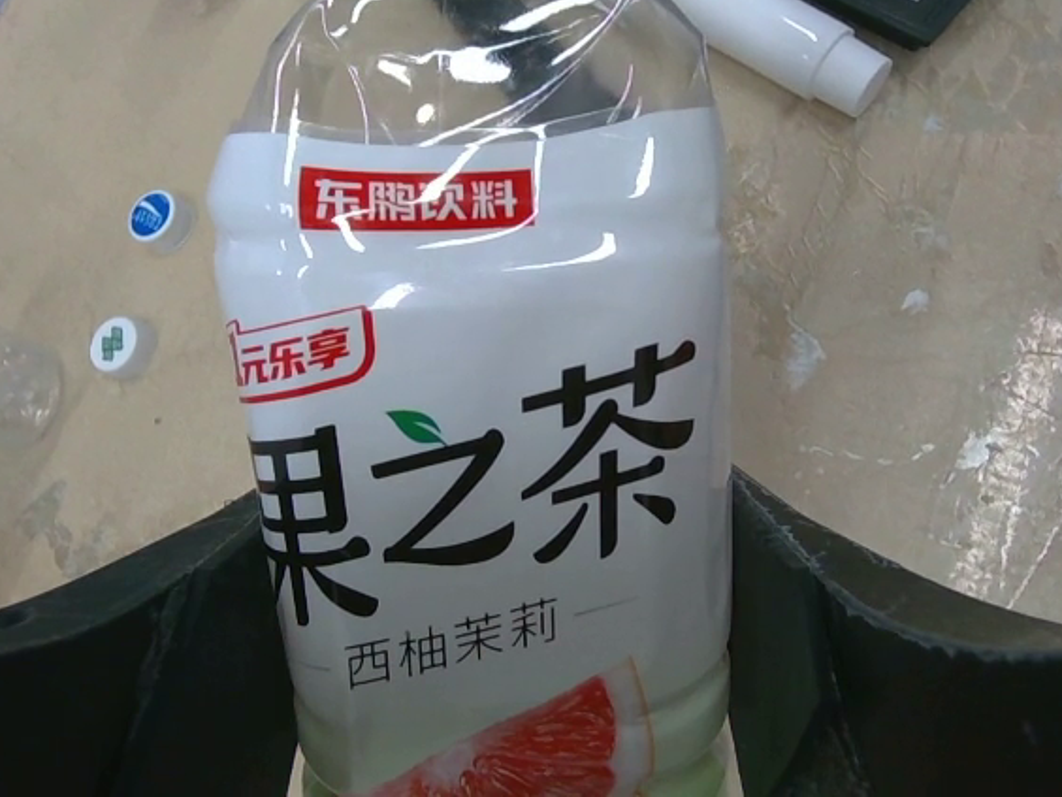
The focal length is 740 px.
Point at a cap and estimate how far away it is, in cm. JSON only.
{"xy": [125, 340], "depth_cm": 36.3}
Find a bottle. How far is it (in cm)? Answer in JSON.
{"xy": [464, 195], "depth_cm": 8.3}
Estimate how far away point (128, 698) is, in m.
0.07
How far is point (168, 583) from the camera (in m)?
0.08
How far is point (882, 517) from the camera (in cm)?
26.1
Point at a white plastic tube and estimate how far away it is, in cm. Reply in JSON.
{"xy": [761, 25], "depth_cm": 29.8}
